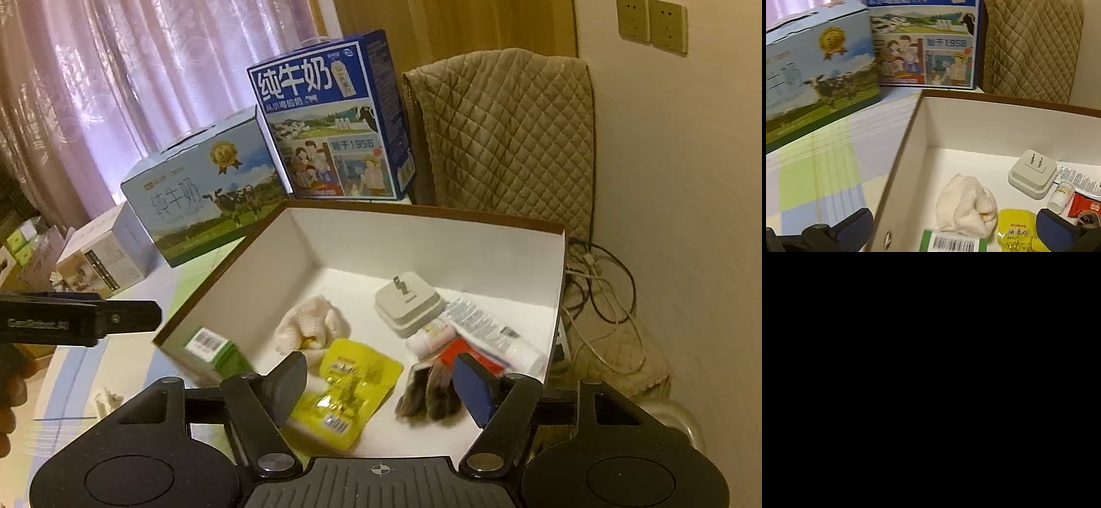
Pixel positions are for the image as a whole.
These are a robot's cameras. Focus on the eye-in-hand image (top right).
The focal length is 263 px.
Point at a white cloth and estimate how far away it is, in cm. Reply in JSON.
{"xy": [966, 205], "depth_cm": 30.2}
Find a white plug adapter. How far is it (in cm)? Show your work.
Location: (1033, 175)
Opposite edges: (1022, 192), (1044, 155)
Size in the image = √((1044 − 1022)² + (192 − 155)²) = 43 px
True size ≈ 6.4 cm
Distance from the camera = focal length × true size ÷ size in the image = 263 × 6.4 ÷ 43 = 39.1 cm
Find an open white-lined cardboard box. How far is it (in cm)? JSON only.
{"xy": [1033, 128], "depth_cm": 37.7}
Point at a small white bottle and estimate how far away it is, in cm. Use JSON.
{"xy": [1061, 197], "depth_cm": 34.8}
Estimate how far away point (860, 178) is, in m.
0.392
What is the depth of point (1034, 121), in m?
0.368
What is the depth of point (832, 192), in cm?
37.2
